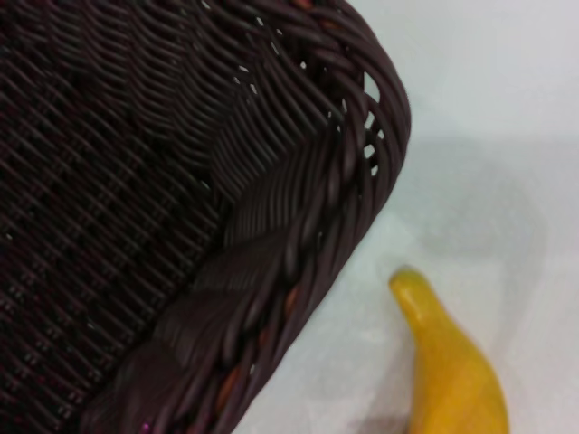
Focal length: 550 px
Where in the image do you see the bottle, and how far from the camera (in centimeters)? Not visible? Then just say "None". None
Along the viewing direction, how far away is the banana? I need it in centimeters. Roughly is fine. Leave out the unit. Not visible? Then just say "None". 20
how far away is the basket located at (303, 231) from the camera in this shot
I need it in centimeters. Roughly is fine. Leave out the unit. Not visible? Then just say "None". 13
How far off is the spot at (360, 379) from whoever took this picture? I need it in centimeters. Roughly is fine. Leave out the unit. 21
